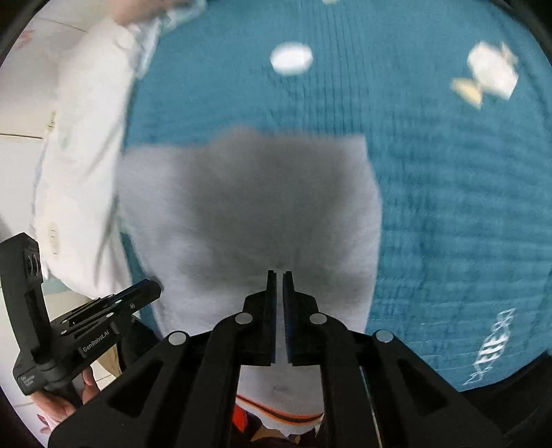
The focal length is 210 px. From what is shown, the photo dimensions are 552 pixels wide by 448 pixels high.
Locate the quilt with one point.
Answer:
(448,207)

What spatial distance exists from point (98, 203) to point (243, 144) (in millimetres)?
291

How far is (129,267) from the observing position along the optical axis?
0.935ft

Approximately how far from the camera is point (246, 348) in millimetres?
70

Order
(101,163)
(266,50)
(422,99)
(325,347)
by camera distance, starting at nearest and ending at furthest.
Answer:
(325,347)
(422,99)
(266,50)
(101,163)

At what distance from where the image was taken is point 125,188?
0.845 feet

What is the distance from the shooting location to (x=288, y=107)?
0.166 m

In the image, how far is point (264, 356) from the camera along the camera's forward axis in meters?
0.067

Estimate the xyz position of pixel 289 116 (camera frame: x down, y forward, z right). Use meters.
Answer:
(-0.094, 0.167, 0.012)

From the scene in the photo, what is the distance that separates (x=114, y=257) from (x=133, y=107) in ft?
0.861

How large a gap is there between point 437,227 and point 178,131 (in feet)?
0.921

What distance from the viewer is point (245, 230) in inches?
7.42

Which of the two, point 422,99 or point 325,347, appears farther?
point 422,99

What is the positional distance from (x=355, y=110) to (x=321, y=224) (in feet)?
0.323

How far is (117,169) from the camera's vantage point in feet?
0.890

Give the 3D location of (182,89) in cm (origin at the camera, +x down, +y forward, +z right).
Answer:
(-17.1, 21.2, -11.7)

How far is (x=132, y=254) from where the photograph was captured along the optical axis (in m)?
0.275

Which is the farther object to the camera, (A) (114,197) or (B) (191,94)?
(A) (114,197)
